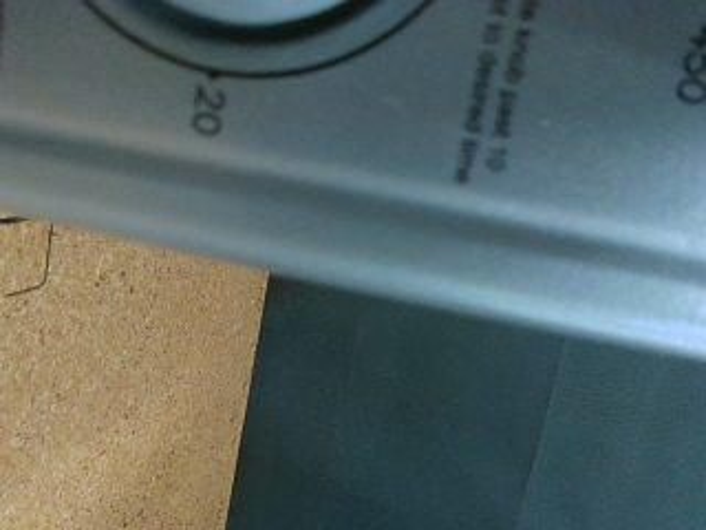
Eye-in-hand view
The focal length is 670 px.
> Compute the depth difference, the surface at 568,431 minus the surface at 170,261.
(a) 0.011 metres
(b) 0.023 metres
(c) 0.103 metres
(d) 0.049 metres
(c) 0.103 metres
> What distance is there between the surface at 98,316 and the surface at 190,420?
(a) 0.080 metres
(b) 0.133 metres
(b) 0.133 metres
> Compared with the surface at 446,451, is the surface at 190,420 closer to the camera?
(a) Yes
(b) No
(a) Yes
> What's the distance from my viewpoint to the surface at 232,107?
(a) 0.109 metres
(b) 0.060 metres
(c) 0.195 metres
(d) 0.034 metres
(b) 0.060 metres
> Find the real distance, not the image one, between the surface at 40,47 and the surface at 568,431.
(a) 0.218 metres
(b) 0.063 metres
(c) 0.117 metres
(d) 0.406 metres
(d) 0.406 metres
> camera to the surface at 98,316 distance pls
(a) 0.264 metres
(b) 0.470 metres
(a) 0.264 metres
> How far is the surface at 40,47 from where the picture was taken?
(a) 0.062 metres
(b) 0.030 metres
(a) 0.062 metres
